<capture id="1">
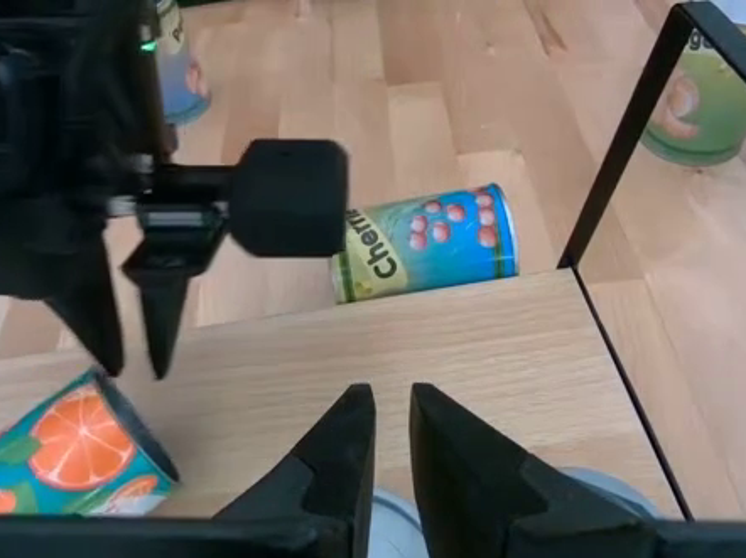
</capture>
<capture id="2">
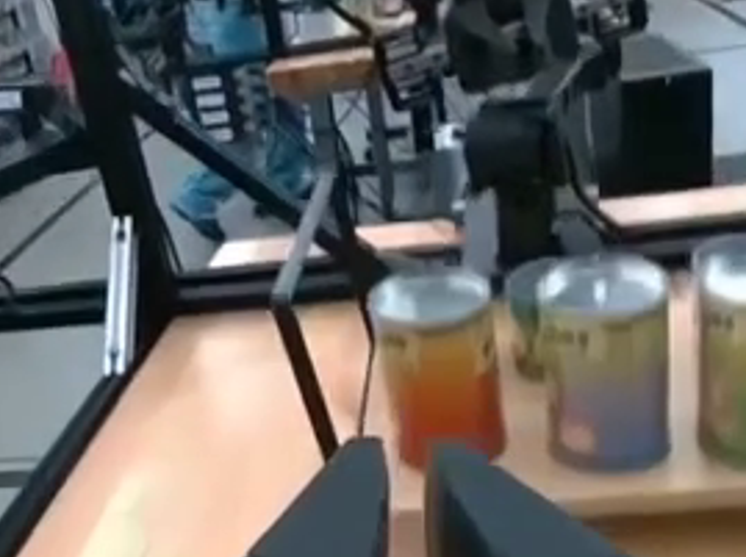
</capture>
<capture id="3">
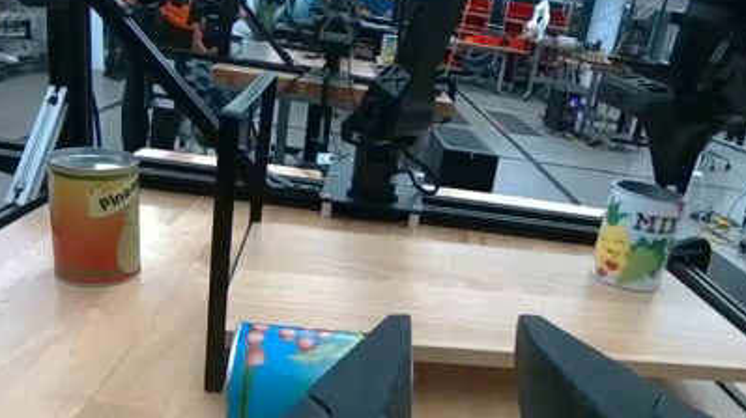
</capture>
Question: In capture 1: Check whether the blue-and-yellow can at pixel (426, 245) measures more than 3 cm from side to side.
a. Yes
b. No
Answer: a. Yes

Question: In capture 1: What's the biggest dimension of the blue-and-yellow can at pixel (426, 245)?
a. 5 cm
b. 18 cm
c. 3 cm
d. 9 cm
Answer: d. 9 cm

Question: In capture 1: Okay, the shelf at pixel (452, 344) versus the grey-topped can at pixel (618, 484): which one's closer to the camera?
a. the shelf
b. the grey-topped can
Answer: b. the grey-topped can

